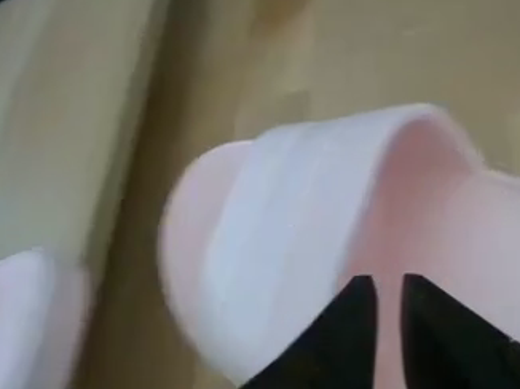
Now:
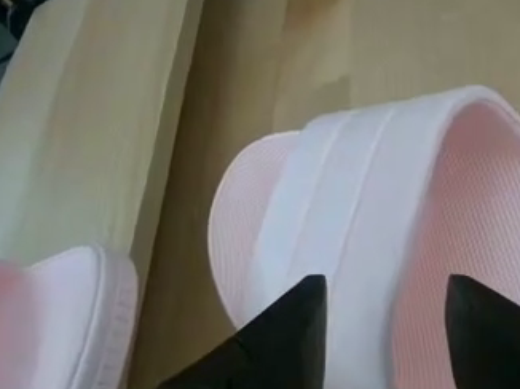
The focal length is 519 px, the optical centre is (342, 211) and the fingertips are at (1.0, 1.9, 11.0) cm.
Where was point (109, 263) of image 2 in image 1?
[56, 269]
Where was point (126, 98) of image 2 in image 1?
[84, 103]
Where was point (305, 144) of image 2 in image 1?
[258, 153]
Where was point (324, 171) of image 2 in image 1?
[273, 181]
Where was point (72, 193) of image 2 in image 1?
[25, 197]
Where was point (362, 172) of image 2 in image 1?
[310, 183]
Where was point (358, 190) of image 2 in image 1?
[304, 200]
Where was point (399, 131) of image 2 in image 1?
[347, 144]
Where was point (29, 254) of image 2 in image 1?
out of view
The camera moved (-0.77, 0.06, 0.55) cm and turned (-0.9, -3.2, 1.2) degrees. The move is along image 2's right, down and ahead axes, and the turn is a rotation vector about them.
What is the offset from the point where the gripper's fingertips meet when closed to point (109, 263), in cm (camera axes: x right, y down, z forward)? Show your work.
Match in image 1: (56, 269)
Lens distortion: small
With the camera's turn undone = (56, 269) rotated by (0.9, 3.2, -1.2) degrees = (94, 265)
Shift in x = 94 - 109 = -15 px
Pixels from centre = 94 - 342 = -248 px
Depth = (focal length * move right - pixels from centre * move ahead) / shift = (519 * (-0.77) - (-248) * 0.55) / (-15) = (-399.63 - (-136.4)) / (-15) = -263.23 / (-15) = 17.5 cm
Right of the camera = (x - centre x) * depth / focal length = (109 - 342) * 17.5 / 519 = -7.9 cm
Down from the camera = (y - centre y) * depth / focal length = (263 - 211) * 17.5 / 519 = 1.8 cm
Offset = (right, down, depth) - fingertips = (-7.9, 1.8, 17.5) - (1.0, 1.9, 11.0) = (-8.9, -0.1, 6.5) cm
Between the fingers? no
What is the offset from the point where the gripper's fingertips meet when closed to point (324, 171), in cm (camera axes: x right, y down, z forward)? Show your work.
Match in image 1: (273, 181)
Lens distortion: small
With the camera's turn undone = (273, 181) rotated by (0.9, 3.2, -1.2) degrees = (302, 174)
Shift in x = 302 - 324 = -22 px
Pixels from centre = 302 - 342 = -40 px
Depth = (focal length * move right - pixels from centre * move ahead) / shift = (519 * (-0.77) - (-40) * 0.55) / (-22) = (-399.63 - (-22)) / (-22) = -377.63 / (-22) = 17.2 cm
Right of the camera = (x - centre x) * depth / focal length = (324 - 342) * 17.2 / 519 = -0.6 cm
Down from the camera = (y - centre y) * depth / focal length = (171 - 211) * 17.2 / 519 = -1.3 cm
Offset = (right, down, depth) - fingertips = (-0.6, -1.3, 17.2) - (1.0, 1.9, 11.0) = (-1.6, -3.2, 6.2) cm
Between the fingers? no
